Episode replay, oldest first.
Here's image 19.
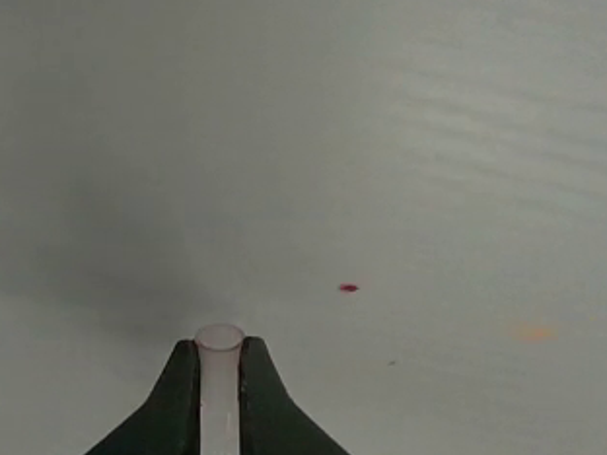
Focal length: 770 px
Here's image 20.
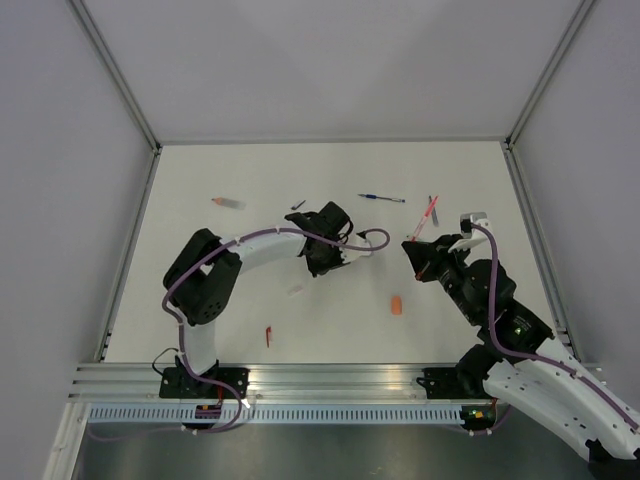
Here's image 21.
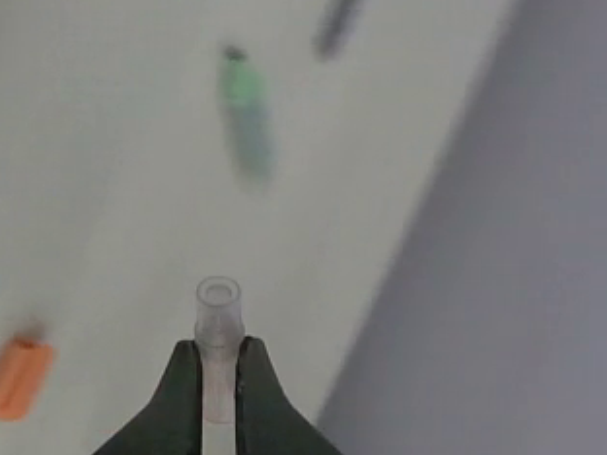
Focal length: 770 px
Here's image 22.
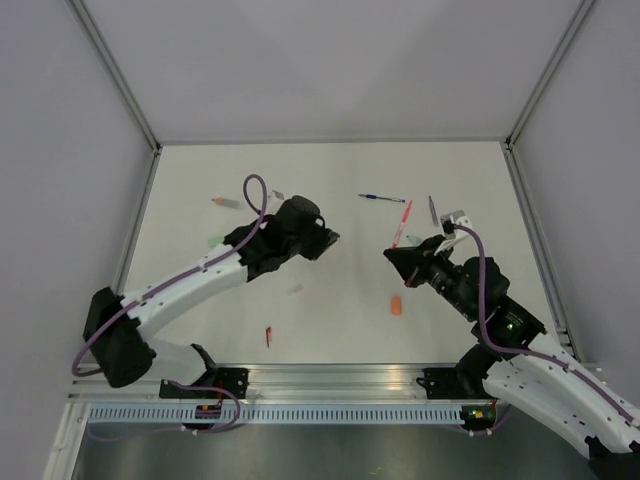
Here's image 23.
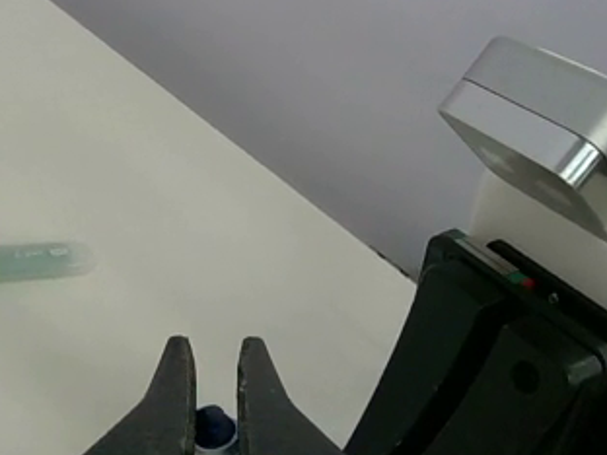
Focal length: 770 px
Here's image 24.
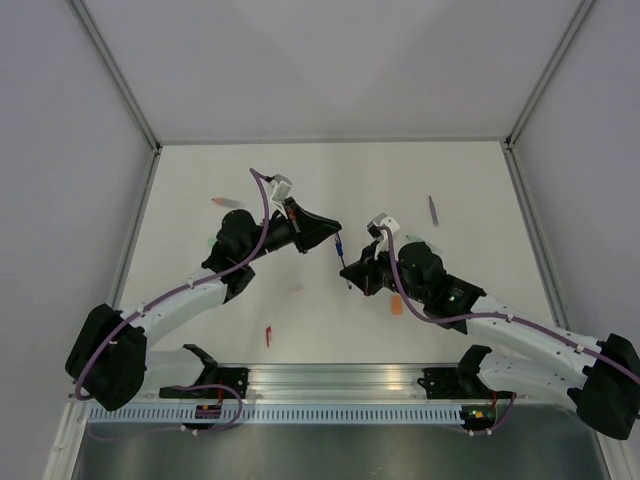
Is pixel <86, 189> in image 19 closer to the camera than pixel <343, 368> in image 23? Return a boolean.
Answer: true
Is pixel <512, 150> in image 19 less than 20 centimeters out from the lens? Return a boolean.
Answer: true
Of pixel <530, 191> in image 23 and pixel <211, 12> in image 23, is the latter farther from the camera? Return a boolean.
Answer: true
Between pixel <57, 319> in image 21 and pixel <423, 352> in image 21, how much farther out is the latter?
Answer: around 36.8 centimeters
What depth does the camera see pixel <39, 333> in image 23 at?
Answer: around 44.9 centimeters
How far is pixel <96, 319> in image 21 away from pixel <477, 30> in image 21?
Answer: around 41.0 centimeters
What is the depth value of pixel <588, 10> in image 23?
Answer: around 66.7 centimeters
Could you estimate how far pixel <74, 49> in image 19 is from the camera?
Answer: around 13.3 centimeters
